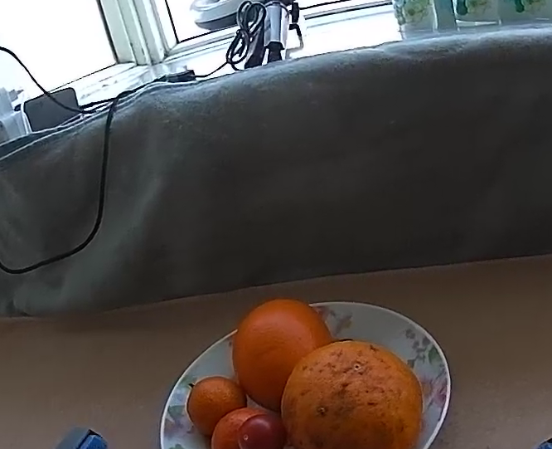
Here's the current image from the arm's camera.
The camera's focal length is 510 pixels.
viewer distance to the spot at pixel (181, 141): 15.2 in
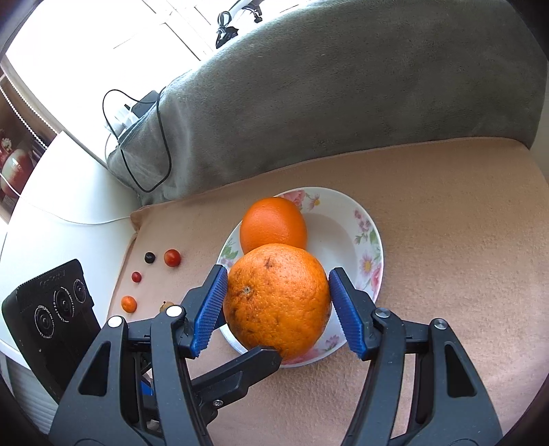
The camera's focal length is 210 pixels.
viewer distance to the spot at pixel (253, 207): 8.1 in
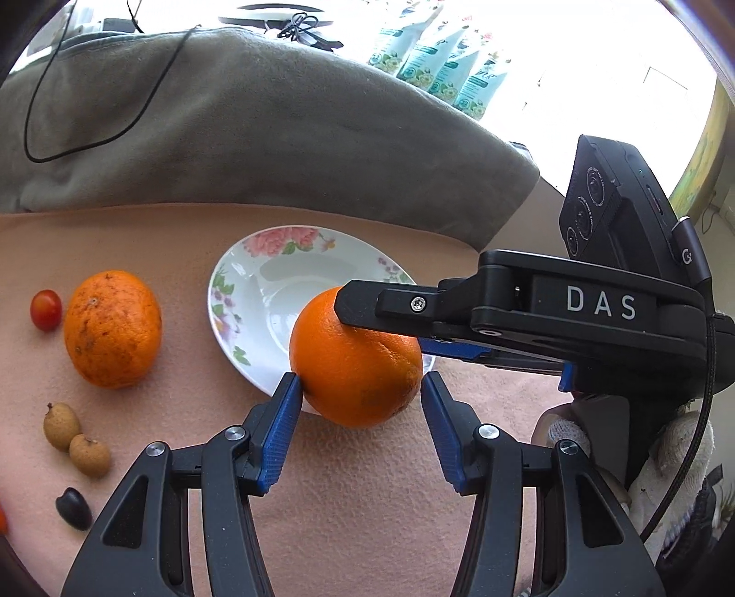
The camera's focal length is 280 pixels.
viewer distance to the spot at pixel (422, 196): 13.4 in
